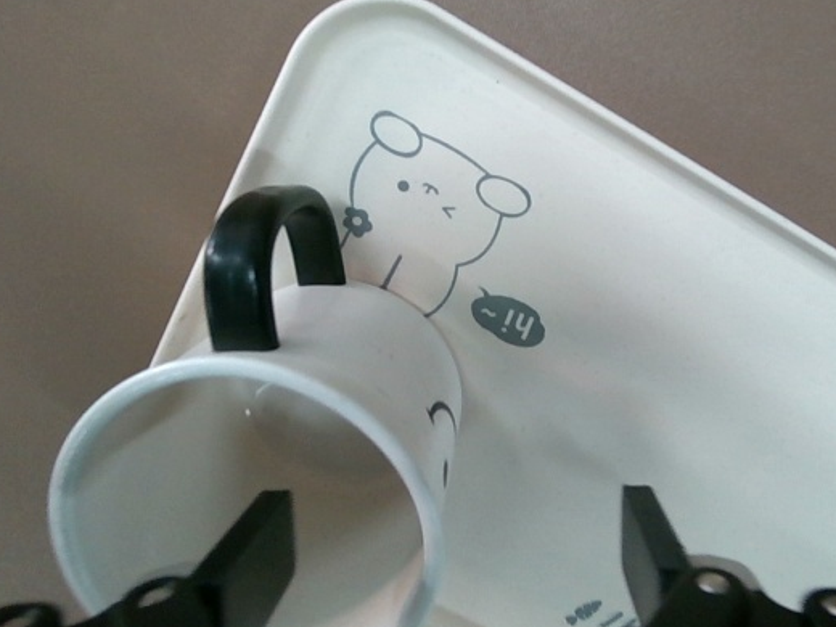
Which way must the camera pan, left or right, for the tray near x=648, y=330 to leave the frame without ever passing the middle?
left
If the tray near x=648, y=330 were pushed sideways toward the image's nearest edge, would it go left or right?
right
